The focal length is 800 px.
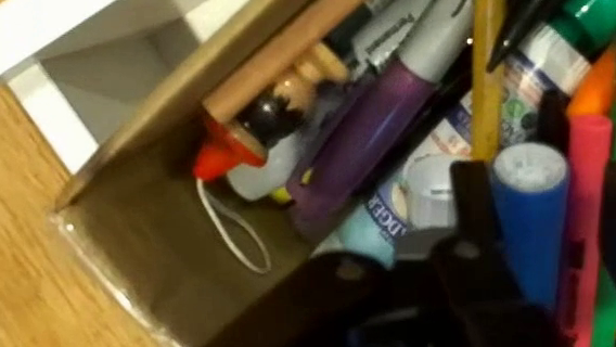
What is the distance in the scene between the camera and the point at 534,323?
98 mm

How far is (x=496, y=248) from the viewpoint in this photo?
0.415 feet

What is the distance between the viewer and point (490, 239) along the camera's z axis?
130 mm

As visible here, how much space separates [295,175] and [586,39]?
82mm

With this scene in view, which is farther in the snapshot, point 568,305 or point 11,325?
point 11,325

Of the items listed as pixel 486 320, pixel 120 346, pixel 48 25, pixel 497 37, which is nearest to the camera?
pixel 486 320

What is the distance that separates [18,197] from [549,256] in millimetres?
665

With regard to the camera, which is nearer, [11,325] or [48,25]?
[48,25]

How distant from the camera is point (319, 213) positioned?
0.688 ft

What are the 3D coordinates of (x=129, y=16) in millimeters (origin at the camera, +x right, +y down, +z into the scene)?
(-60, -53, 276)

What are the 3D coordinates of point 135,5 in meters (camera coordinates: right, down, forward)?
(-0.055, -0.054, 0.263)

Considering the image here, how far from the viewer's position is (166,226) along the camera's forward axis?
0.19 metres

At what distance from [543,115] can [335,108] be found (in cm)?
5.2

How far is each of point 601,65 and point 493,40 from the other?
0.03m

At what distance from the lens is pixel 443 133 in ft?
0.66

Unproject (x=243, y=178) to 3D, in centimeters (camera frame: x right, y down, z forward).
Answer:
(-1.6, 0.1, 20.7)

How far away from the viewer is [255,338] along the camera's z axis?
10.7 centimetres

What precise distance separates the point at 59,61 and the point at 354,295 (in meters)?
0.18

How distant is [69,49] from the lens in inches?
10.70

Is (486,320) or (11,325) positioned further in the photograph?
(11,325)

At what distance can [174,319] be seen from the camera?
0.571 feet

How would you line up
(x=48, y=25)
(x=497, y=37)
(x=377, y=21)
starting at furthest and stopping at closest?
(x=48, y=25) > (x=377, y=21) > (x=497, y=37)

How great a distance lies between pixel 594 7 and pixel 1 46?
0.548ft
